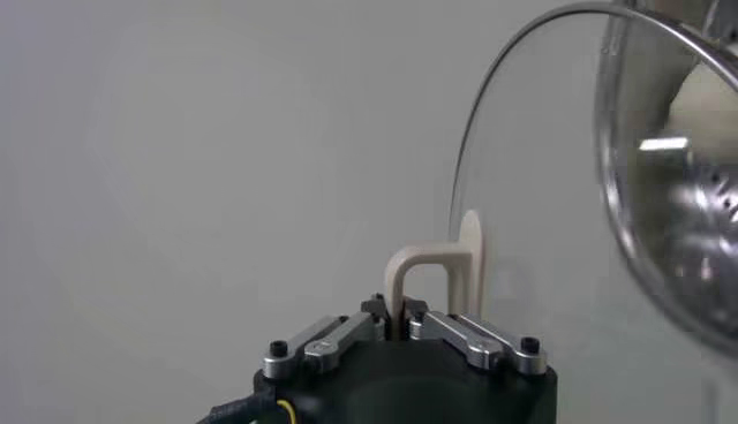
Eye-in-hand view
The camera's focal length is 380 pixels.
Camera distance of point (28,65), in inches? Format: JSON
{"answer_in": 24.9}
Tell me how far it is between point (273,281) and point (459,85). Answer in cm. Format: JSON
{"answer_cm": 39.3}
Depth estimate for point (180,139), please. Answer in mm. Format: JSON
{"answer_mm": 592}
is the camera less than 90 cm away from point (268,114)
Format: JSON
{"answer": true}
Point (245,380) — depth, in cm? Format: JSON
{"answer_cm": 60.4}
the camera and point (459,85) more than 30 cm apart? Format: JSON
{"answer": true}
